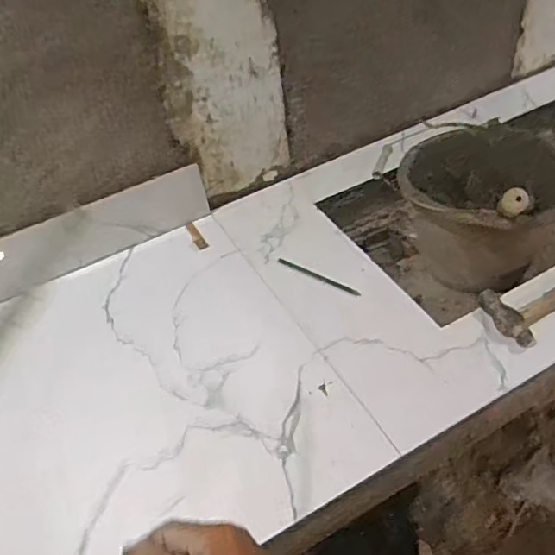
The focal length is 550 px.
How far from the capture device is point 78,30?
2.658ft

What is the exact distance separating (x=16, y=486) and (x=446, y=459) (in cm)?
98.4

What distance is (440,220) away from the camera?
0.885 m

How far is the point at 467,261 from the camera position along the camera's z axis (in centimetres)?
88.5

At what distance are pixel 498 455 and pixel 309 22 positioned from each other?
1074 mm

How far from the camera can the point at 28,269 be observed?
3.219 ft

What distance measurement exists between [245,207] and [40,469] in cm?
56.6

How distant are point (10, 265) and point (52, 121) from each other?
26.2 centimetres

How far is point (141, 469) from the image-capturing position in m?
0.682

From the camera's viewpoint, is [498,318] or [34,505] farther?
[498,318]

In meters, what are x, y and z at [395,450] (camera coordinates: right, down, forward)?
(0.146, 0.215, 0.654)

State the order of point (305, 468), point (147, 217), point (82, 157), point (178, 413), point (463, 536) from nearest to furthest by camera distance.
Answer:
point (305, 468) → point (178, 413) → point (82, 157) → point (147, 217) → point (463, 536)

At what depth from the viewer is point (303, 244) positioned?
0.959 metres

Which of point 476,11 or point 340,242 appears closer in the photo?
point 340,242

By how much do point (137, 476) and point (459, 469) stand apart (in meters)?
0.916

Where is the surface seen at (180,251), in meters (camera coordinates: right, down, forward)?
(-0.169, -0.044, 0.979)

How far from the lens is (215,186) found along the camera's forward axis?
1.030 m

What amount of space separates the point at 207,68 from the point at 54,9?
226 mm

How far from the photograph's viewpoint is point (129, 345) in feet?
2.732

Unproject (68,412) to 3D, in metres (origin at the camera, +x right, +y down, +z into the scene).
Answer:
(-0.287, 0.187, 0.756)

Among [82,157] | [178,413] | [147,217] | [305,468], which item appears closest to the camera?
[305,468]

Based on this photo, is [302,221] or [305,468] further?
[302,221]

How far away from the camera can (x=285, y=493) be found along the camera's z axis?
24.98 inches
